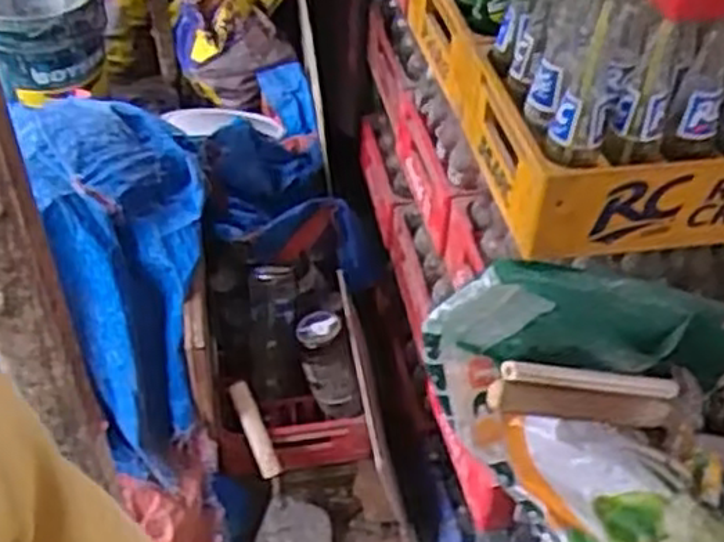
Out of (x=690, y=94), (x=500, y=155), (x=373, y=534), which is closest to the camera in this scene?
(x=690, y=94)

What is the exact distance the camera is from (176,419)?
1.40 meters

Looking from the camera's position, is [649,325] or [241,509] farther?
[241,509]

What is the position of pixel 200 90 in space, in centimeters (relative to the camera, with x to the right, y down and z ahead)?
(-39.1, -43.6, 216.3)

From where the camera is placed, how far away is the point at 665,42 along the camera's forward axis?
0.88m

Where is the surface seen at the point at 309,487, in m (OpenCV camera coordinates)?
(-0.095, 0.389, 1.618)

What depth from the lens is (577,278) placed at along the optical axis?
1006 mm

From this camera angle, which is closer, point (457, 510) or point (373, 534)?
point (457, 510)

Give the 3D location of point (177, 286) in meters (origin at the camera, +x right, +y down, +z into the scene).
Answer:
(-0.275, 0.024, 1.335)

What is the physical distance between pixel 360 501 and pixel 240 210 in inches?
22.98

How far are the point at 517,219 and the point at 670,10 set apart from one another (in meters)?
0.26

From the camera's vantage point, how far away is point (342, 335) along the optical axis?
4.754 feet

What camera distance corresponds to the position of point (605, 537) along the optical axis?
102.6cm

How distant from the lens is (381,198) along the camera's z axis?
166.0 cm

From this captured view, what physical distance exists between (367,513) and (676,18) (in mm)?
1027

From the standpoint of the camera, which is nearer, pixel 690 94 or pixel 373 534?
pixel 690 94

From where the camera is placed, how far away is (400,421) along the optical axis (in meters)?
1.62

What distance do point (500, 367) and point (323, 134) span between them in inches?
38.24

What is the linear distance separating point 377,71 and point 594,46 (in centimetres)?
73.4

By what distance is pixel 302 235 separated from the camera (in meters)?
1.60

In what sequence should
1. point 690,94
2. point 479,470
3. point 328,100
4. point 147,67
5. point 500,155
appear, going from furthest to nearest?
point 147,67
point 328,100
point 479,470
point 500,155
point 690,94

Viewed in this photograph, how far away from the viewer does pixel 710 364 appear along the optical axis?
1113mm

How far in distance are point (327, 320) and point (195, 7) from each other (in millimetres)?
977
